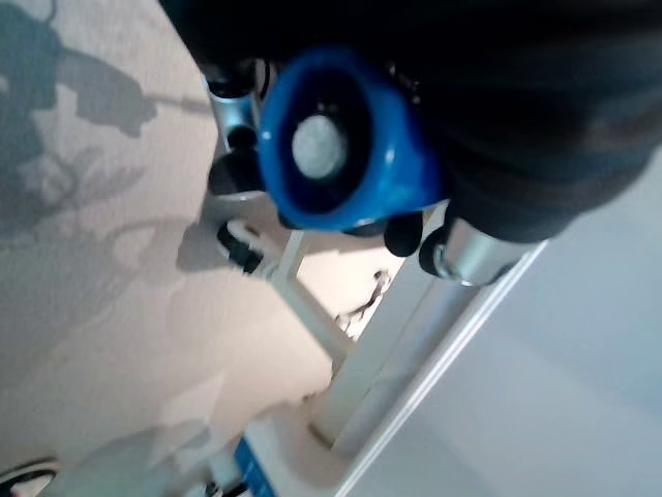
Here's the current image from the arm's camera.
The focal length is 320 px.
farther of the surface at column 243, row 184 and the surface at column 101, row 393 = The surface at column 101, row 393
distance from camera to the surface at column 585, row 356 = 169 mm
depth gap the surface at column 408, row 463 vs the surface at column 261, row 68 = 154 mm
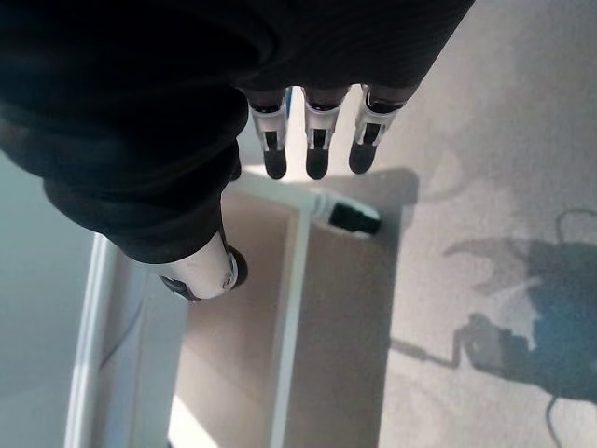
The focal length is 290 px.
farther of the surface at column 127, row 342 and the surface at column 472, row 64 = The surface at column 472, row 64
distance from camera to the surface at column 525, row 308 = 442 mm
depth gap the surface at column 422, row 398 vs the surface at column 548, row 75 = 141 mm
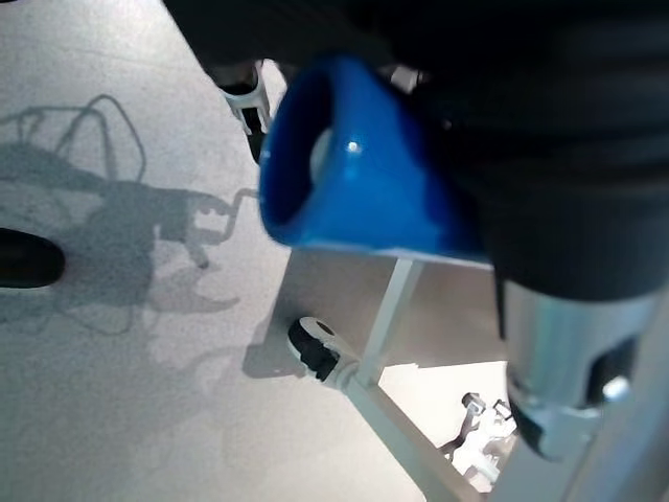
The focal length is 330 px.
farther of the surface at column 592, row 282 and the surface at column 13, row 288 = The surface at column 13, row 288
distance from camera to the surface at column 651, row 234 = 50 mm
